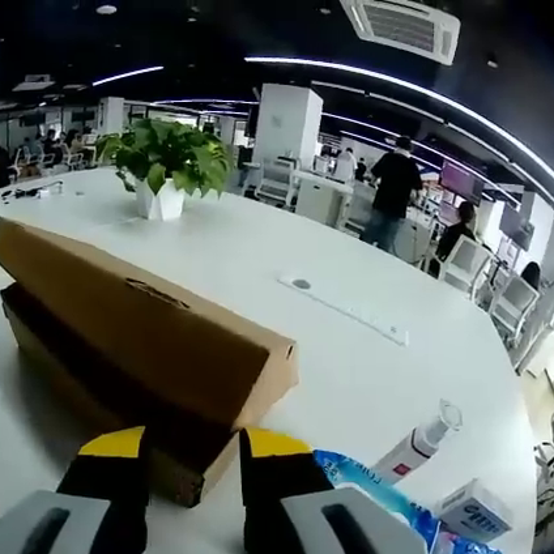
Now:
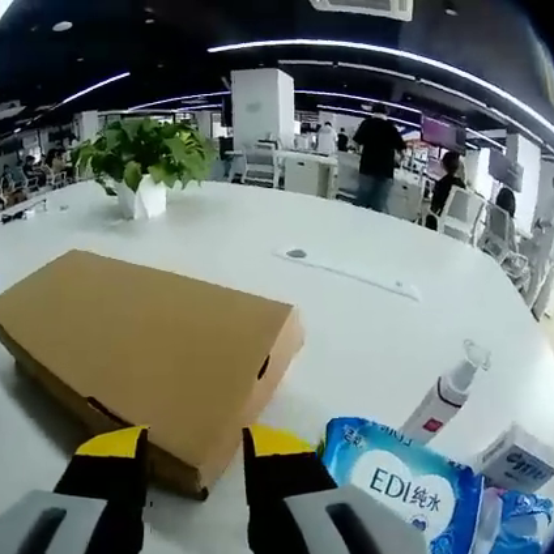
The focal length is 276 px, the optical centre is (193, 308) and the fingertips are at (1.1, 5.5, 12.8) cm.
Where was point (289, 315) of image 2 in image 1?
[288, 350]
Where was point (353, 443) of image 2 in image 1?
[330, 474]
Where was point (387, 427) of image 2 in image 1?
[361, 465]
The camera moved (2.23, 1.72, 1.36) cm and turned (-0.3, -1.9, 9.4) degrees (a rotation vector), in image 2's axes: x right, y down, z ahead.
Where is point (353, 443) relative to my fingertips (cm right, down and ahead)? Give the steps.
In image 1: (330, 474)
Lens distortion: too large to triangulate
Depth ≈ 16.1 cm
Right of the camera ≈ 11.9 cm
Down from the camera ≈ 10.0 cm
From the fingertips = (right, down, depth) − fingertips = (11.9, 10.0, 16.1) − (1.1, 5.5, 12.8) = (10.8, 4.5, 3.3) cm
Between the fingers? no
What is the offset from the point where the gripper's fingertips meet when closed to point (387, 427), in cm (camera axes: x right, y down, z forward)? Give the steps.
In image 1: (361, 465)
Lens distortion: too large to triangulate
Depth ≈ 15.9 cm
Right of the camera ≈ 15.0 cm
Down from the camera ≈ 9.2 cm
From the fingertips = (right, down, depth) − fingertips = (15.0, 9.2, 15.9) − (1.1, 5.5, 12.8) = (13.9, 3.7, 3.1) cm
Between the fingers? no
